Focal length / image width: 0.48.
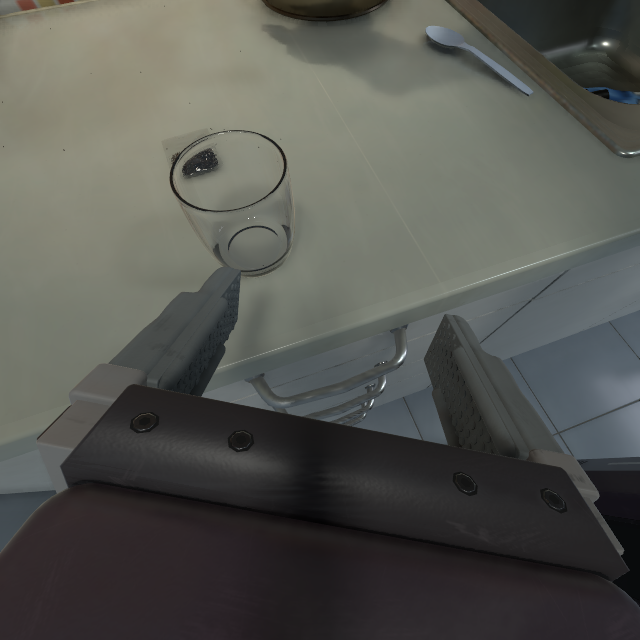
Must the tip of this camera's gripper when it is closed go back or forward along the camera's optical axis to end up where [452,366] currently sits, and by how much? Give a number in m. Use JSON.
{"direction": "back", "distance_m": 0.023}

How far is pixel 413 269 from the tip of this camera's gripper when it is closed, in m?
0.12

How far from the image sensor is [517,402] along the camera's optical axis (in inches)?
3.96

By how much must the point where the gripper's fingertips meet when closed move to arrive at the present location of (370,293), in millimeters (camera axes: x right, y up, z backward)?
(30, 19, -88)

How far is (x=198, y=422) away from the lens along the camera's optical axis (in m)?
0.06

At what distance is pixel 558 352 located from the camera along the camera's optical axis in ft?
3.60

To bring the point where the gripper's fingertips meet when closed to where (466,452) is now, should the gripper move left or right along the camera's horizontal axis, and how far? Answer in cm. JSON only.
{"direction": "right", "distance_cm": 2.2}

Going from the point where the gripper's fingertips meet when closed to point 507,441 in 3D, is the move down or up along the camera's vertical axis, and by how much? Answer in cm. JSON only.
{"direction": "down", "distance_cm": 3.5}

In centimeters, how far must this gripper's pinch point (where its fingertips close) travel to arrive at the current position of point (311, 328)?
7.9

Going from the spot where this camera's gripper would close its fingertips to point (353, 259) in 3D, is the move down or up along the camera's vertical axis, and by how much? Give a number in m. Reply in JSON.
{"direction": "up", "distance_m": 0.047}

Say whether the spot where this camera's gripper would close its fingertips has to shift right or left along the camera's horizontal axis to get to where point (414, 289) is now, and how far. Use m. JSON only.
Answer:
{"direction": "right", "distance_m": 0.063}

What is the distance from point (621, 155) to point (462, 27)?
0.851 feet

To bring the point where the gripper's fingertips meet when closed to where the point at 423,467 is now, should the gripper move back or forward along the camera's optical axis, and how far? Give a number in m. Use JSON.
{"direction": "back", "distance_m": 0.091}

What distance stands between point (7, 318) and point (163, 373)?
251 millimetres

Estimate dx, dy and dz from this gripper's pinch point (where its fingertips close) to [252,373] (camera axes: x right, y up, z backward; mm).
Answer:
(-60, -42, -91)

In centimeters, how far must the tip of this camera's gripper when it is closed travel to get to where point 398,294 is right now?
10.3

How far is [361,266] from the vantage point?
0.25 m

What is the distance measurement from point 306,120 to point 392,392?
59.4 centimetres

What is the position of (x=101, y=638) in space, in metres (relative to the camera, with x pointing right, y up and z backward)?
(-0.024, -0.034, -0.035)

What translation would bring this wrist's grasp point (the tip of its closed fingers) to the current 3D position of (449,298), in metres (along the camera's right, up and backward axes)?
(0.091, 0.015, -0.093)
